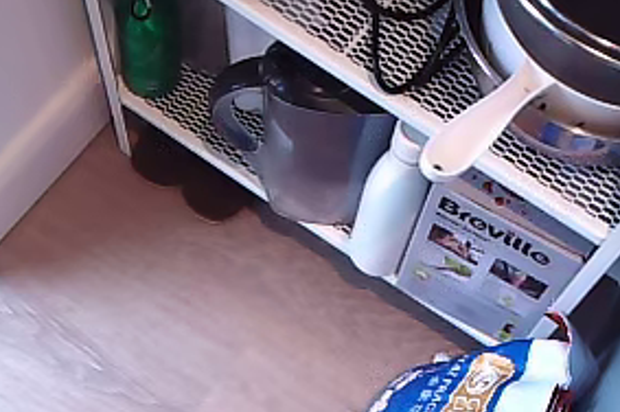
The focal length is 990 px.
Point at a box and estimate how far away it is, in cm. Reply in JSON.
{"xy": [489, 261], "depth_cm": 104.6}
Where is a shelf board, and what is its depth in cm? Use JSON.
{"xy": [314, 16], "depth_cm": 91.8}
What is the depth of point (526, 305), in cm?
107.9
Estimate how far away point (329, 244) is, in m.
1.358
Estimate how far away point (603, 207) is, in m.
0.881
